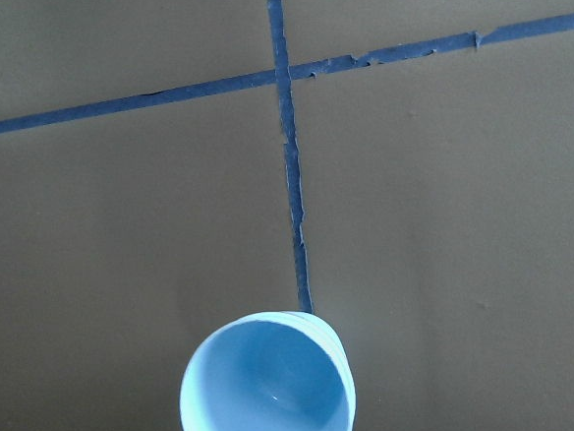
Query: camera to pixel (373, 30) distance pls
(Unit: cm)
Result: 30.2
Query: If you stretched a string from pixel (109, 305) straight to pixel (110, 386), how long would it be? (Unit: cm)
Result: 5.7
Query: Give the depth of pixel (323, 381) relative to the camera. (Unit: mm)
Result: 284
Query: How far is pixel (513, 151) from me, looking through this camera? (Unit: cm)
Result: 28.0
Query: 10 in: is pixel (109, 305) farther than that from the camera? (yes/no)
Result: Yes.
